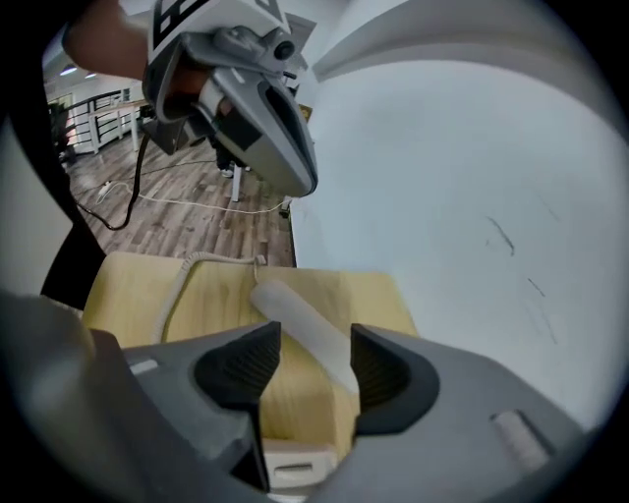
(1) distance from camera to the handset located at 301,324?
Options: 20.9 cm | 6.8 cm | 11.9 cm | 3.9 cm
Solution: 20.9 cm
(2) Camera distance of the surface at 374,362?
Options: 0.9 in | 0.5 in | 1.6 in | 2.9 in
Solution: 2.9 in
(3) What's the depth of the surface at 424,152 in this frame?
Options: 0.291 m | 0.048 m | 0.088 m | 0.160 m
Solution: 0.291 m
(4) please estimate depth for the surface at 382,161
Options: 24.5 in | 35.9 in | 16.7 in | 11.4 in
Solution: 16.7 in
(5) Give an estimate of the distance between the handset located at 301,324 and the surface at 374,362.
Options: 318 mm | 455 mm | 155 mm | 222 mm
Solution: 155 mm
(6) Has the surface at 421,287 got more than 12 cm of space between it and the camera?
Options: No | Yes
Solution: Yes
